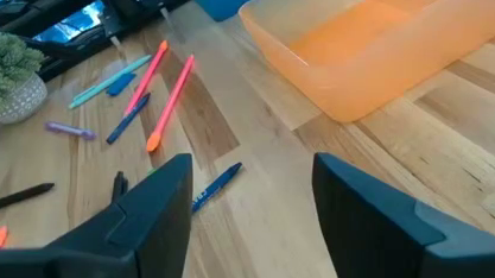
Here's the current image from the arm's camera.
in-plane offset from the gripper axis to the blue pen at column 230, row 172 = left 0.3 centimetres, down 11.6 centimetres
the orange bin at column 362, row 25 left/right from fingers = right 14.4 centimetres
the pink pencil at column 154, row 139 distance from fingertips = 31.4 centimetres
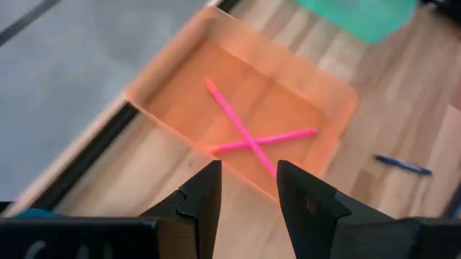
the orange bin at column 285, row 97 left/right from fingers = right 7.6 centimetres
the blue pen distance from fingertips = 37.7 centimetres
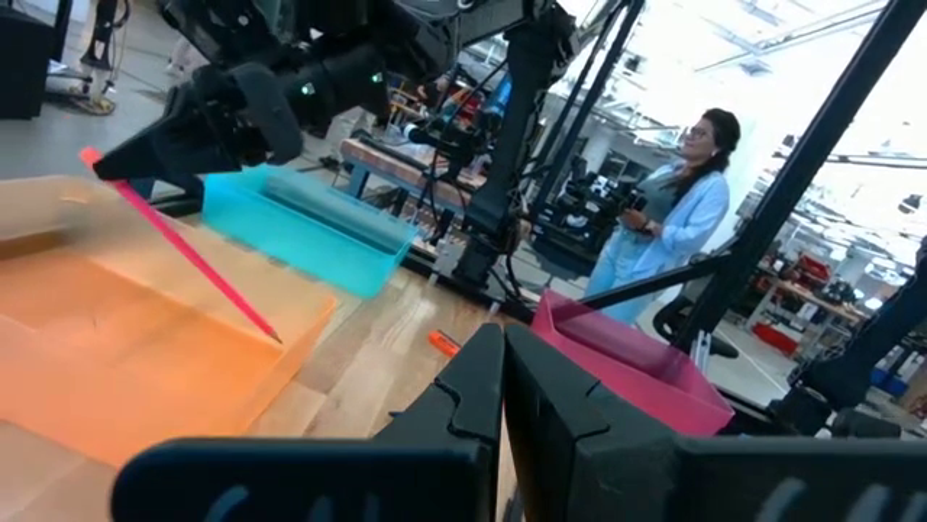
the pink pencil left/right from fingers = left 23.2 centimetres
